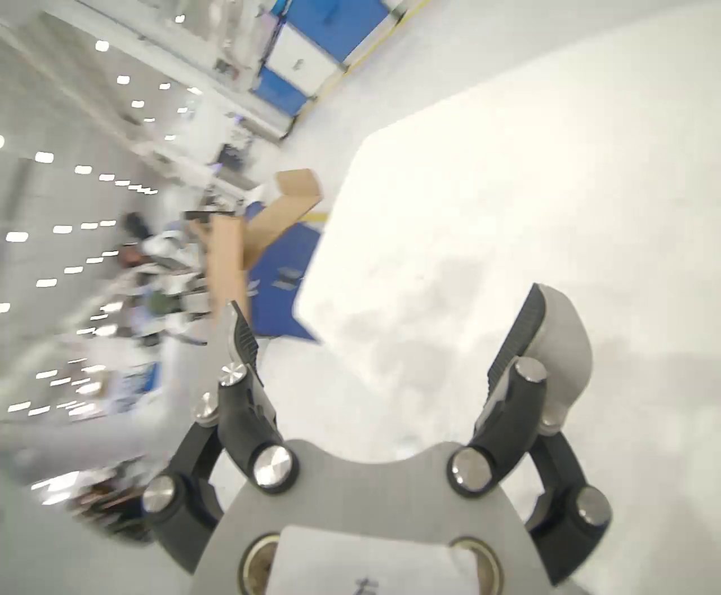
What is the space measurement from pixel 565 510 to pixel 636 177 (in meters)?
0.337

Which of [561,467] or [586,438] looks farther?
[586,438]

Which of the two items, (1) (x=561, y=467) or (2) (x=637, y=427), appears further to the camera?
(2) (x=637, y=427)

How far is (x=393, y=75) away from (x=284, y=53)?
9.084 ft

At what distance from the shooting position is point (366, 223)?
2.176ft

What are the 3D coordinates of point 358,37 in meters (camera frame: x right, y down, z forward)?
(-0.157, -3.418, 3.536)

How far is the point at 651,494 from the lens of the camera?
0.606 ft

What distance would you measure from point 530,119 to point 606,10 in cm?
147.4

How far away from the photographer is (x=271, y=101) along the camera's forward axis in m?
5.094

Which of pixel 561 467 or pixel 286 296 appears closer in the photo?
pixel 561 467

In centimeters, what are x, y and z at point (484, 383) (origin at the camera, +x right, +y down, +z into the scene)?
(13.7, 11.4, 31.8)

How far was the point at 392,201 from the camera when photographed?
1.975ft

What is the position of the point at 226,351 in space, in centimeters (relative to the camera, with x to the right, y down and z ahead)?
(-4.9, 2.2, 9.1)

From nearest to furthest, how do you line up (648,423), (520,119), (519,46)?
(648,423)
(520,119)
(519,46)

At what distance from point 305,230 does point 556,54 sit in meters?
1.251

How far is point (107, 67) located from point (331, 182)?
4.879 metres

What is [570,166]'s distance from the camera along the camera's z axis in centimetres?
31.5

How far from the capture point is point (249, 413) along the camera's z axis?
0.240ft

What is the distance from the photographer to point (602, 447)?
0.219m

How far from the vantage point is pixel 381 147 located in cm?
73.0

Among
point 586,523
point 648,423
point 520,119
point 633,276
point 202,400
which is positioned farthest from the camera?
point 520,119

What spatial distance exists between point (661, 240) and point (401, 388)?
341mm

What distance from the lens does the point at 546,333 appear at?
0.082 metres
